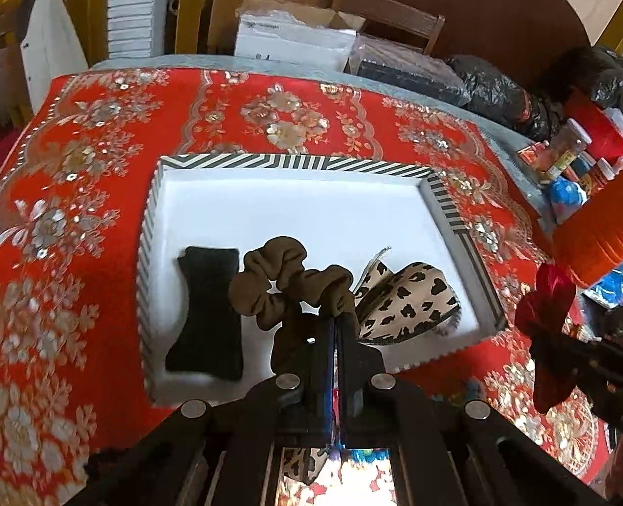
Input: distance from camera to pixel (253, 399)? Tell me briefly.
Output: Around 0.072 m.
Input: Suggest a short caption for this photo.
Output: Gripper picking up a brown scrunchie
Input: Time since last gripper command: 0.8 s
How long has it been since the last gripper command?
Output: It has been 0.8 s since the last gripper command.
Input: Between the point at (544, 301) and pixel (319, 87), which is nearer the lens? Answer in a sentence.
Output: The point at (544, 301) sits closer.
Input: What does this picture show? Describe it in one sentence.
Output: A black gripper reaches over a white tray with a striped rim, holding a brown scrunchie beside a folded black cloth item and a leopard-print piece, on a table with a red floral cloth.
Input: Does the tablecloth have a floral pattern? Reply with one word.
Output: Yes
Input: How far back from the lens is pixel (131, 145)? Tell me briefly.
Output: Somewhere near 0.311 m.
